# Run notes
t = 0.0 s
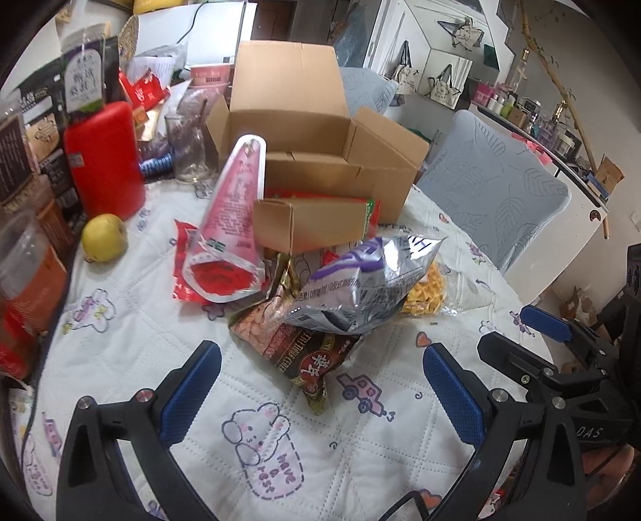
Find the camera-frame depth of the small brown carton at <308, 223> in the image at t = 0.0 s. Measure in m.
0.173 m

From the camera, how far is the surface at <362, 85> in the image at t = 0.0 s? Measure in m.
0.622 m

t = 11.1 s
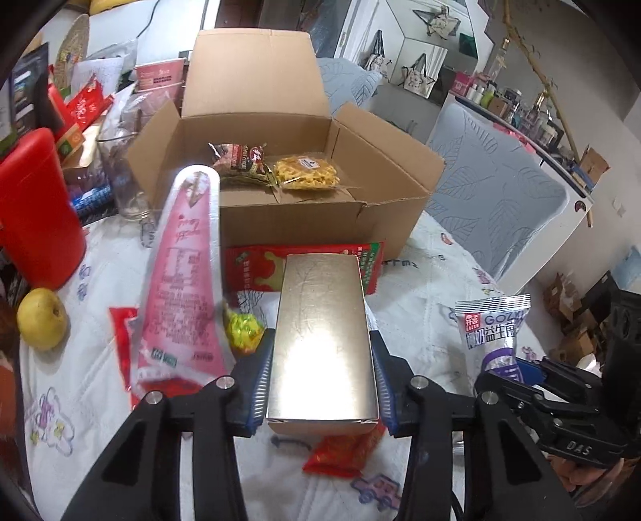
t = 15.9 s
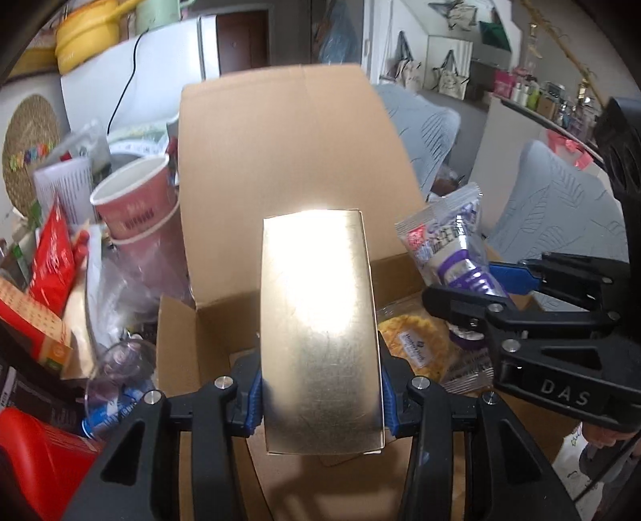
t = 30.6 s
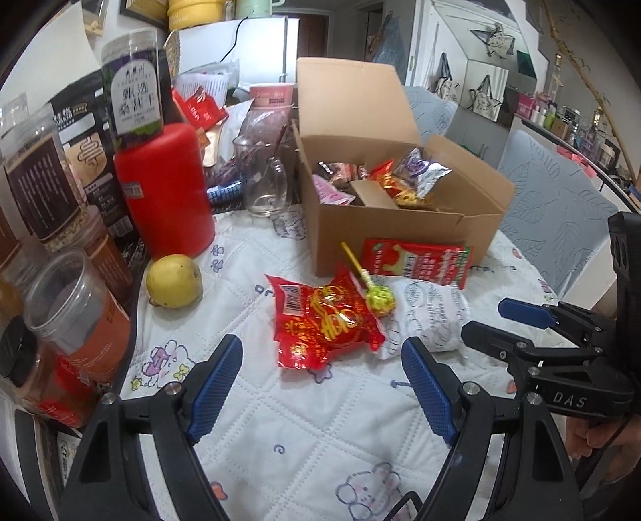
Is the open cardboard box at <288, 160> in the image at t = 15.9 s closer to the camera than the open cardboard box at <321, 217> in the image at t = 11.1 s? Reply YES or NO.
NO

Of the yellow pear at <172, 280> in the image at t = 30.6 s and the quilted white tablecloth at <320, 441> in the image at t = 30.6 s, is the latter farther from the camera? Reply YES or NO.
NO

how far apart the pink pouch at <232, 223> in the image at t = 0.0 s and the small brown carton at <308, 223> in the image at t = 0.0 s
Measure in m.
0.066 m

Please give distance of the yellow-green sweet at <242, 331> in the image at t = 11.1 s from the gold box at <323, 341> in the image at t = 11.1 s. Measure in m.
0.060 m

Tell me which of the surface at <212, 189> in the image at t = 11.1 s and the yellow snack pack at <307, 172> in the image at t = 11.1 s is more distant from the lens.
the yellow snack pack at <307, 172> in the image at t = 11.1 s

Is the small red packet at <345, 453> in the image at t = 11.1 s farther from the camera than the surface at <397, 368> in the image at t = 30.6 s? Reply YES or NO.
NO

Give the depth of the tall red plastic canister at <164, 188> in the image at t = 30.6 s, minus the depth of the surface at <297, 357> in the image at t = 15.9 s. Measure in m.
0.116 m

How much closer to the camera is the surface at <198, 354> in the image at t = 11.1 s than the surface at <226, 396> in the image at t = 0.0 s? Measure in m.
0.040 m

